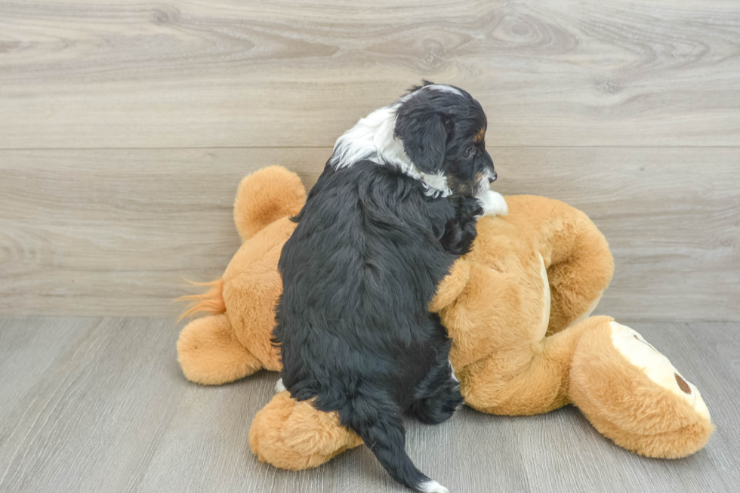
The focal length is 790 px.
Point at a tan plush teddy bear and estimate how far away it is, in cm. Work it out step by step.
Pixel: (483, 321)
Opposite edges: (192, 299), (698, 393)
Size in pixels = sqrt((698 - 192)**2 + (393 - 299)**2) = 515 px
Physical size ~ 48.3 cm
Distance from the camera = focal length * physical size / size in pixels = 790 * 48.3 / 515 = 74.1 cm
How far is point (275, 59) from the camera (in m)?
0.839
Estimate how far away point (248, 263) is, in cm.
82.5
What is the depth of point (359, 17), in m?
0.818
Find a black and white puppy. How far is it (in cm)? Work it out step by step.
Pixel: (386, 269)
Opposite edges: (353, 429), (425, 82)
Size in pixels = sqrt((425 - 353)**2 + (429 - 82)**2) = 354 px
Physical size ~ 30.5 cm
Distance from the camera = focal length * physical size / size in pixels = 790 * 30.5 / 354 = 68.1 cm
